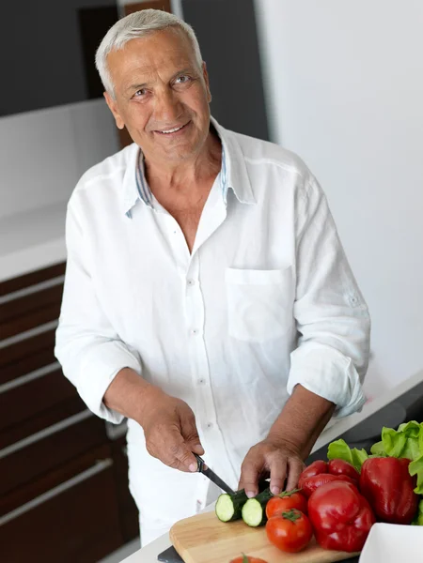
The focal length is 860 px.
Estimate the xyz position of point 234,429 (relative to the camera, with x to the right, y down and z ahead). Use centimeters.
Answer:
(4, 28, 162)

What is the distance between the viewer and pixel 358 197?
10.4ft

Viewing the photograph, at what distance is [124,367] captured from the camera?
5.09 ft

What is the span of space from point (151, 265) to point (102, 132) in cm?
180

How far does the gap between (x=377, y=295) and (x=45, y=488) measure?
4.66 ft

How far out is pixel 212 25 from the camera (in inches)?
123

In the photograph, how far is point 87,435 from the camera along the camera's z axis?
2.69m

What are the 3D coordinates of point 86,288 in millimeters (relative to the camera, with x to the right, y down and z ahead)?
(-237, 13, 1639)

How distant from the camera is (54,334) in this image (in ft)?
8.44

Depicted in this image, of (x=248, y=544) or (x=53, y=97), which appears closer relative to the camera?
(x=248, y=544)

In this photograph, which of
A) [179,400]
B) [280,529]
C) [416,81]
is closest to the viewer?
[280,529]

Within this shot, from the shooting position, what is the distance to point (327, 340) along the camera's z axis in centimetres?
150

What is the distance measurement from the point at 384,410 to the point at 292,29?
2099 millimetres

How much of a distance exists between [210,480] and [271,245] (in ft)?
1.46

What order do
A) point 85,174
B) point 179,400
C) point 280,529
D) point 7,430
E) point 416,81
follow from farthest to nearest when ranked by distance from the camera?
point 416,81
point 7,430
point 85,174
point 179,400
point 280,529

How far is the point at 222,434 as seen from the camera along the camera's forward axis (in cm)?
161

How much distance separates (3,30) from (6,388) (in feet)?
3.74

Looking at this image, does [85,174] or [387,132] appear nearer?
[85,174]

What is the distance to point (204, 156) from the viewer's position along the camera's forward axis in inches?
63.6

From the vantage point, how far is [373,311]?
3268 millimetres

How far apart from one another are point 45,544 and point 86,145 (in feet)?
4.77

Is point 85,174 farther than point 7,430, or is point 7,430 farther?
point 7,430

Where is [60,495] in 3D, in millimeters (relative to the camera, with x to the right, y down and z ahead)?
(-460, 656, 2623)
